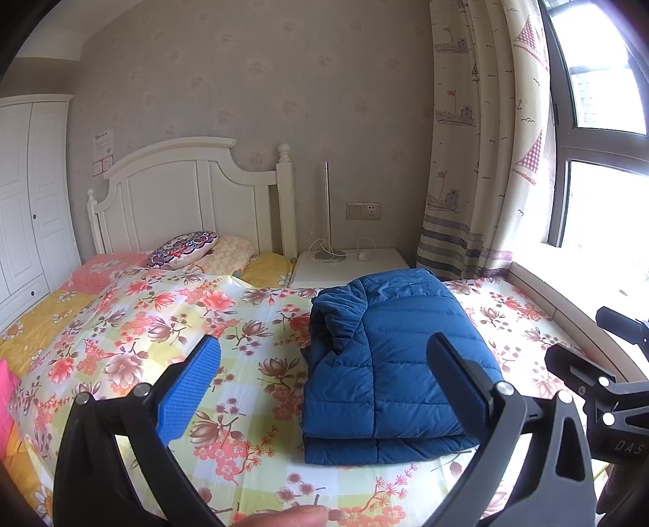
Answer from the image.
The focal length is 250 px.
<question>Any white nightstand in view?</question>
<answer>yes</answer>
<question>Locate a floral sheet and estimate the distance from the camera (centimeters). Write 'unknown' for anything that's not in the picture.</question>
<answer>(161,324), 41 cm</answer>
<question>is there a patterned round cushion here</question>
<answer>yes</answer>
